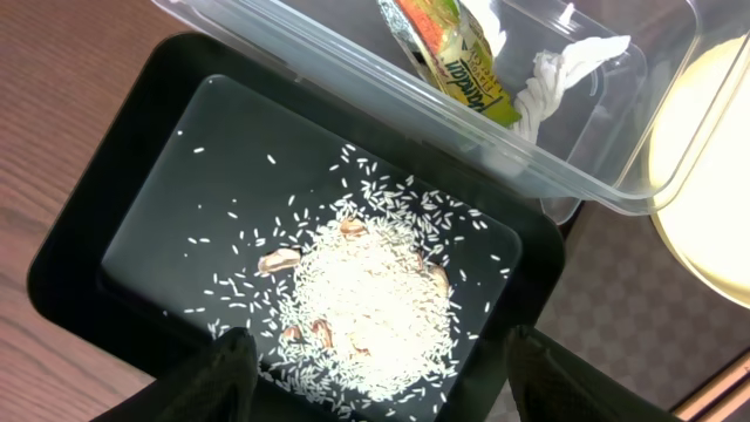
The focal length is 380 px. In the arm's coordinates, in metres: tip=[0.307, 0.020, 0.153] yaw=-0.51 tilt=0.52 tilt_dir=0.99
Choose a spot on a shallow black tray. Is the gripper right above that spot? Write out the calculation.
Shallow black tray: pixel (102, 306)
Going straight down, the gripper lands at: (367, 277)
Offset right in the image ~ -0.174 m
Offset up in the image ~ -0.021 m
Image right, in the arm's axes = (cos(yaw), sin(yaw)) = (cos(-0.51), sin(-0.51)) = (0.873, -0.488)
Image up, in the arm's axes = (-sin(yaw), cos(yaw)) = (0.488, 0.873)
Move = offset right * image right + offset up * image up = -0.174 * (0.873, -0.488) + (-0.021) * (0.488, 0.873) = (-0.162, 0.067) m
Goal = tip + move = (0.307, 0.020) + (-0.162, 0.067) = (0.145, 0.087) m
Distance to move = sqrt((-0.162)**2 + 0.067**2) = 0.175 m
Lined up (within 0.02 m)? 0.175 >= 0.02, so no
